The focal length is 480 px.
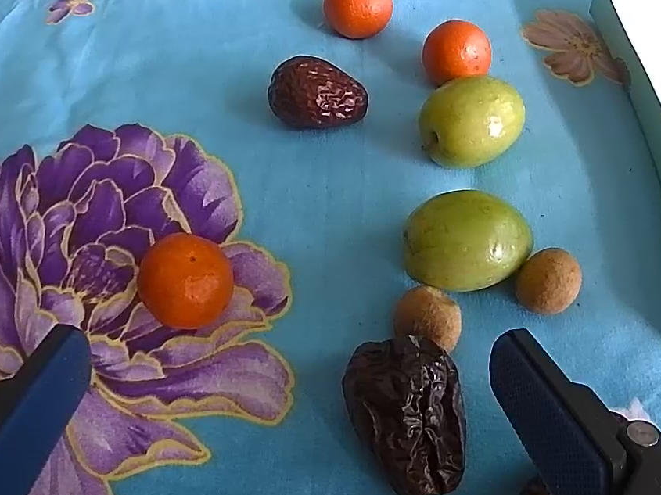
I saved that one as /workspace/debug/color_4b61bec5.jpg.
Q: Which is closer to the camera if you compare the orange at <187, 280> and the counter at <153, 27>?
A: the orange
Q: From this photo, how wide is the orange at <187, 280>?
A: 3.4 centimetres
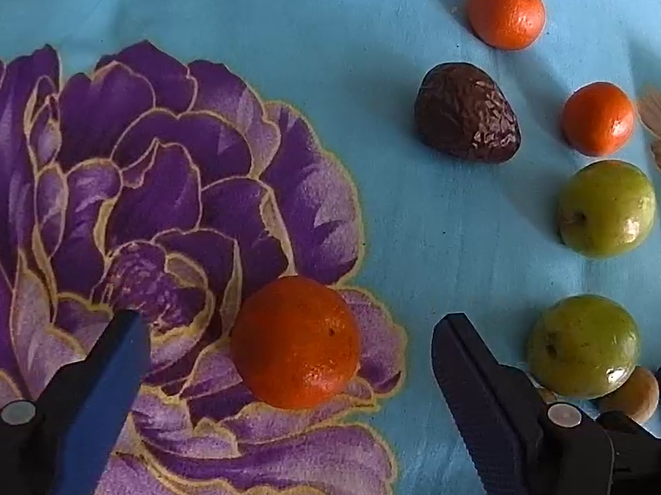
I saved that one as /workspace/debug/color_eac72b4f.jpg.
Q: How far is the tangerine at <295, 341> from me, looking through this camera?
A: 11.3 centimetres
